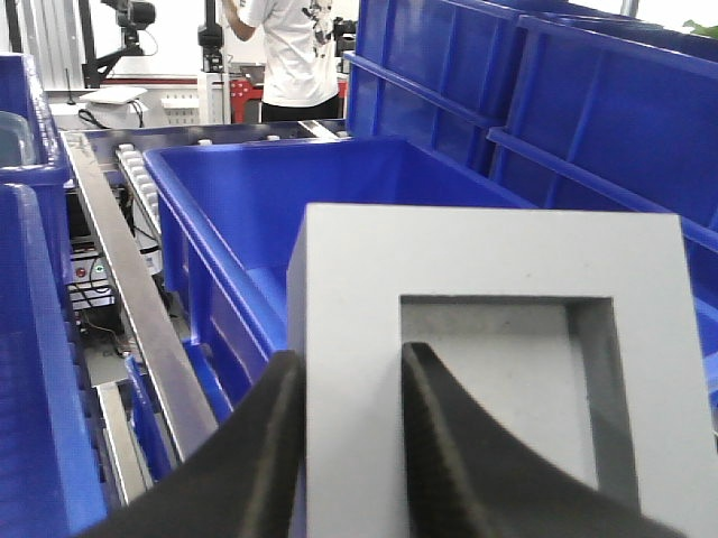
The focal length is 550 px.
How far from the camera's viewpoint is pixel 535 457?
0.248 ft

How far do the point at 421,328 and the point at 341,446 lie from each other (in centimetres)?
3.5

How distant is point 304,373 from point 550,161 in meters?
0.703

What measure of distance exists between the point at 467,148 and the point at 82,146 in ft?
2.193

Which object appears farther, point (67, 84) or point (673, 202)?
point (67, 84)

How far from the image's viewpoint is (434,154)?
2.345 ft

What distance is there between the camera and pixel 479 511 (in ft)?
0.204

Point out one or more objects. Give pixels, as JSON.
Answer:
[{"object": "blue bin", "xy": [213, 213]}, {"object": "person", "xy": [287, 55]}]

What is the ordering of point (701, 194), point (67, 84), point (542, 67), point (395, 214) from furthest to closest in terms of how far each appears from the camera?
1. point (67, 84)
2. point (542, 67)
3. point (701, 194)
4. point (395, 214)

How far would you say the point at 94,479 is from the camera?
25.4 cm

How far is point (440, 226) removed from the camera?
0.395ft

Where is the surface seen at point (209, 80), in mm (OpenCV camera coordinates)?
(-539, -647, 2185)

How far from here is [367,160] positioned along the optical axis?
0.733 metres

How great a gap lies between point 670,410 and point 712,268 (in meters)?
0.574

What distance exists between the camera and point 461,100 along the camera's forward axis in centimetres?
91.7

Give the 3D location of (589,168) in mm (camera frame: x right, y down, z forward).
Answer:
(316, -98, 719)

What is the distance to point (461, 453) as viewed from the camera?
0.077m

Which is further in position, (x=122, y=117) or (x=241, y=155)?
(x=122, y=117)
